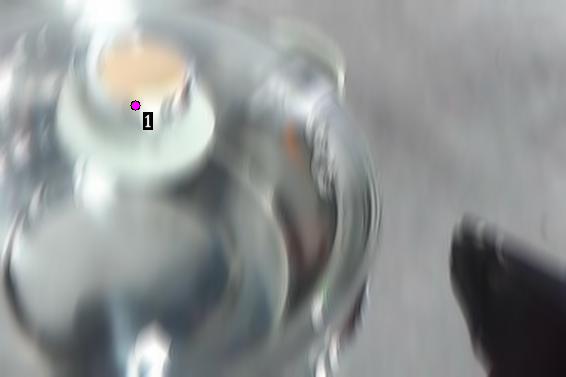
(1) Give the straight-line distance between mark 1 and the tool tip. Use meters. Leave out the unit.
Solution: 0.156
